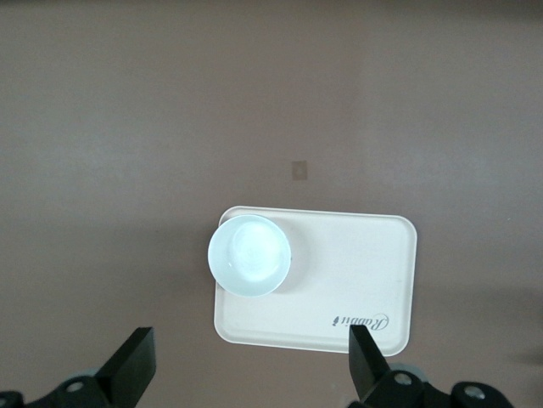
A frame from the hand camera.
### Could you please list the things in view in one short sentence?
A pale round bowl, a white rectangular tray with lettering on it, and two black gripper fingers are in view over a plain brownish surface.

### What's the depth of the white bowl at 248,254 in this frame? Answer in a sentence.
The depth is 20.0in.

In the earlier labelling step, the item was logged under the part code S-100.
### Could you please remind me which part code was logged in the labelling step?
S-100

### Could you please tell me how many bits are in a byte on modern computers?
Eight bits

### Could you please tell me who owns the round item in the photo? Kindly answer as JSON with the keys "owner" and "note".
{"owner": null, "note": "The owner can't be told from the photo."}

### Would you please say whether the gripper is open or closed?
It is open.

